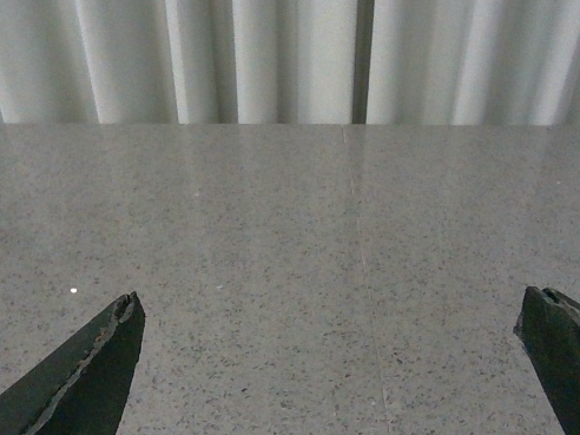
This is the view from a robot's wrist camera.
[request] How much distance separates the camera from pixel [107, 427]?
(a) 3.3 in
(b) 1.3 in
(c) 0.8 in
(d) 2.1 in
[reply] (a)
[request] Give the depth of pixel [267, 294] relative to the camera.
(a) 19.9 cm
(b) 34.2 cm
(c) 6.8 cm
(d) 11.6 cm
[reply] (b)
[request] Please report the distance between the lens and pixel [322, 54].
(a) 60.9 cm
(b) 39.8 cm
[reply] (a)
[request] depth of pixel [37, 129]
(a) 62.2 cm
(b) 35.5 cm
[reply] (a)
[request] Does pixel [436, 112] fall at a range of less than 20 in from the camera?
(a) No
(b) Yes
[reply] (a)
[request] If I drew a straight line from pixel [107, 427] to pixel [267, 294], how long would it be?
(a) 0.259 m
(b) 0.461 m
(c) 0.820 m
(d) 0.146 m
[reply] (a)
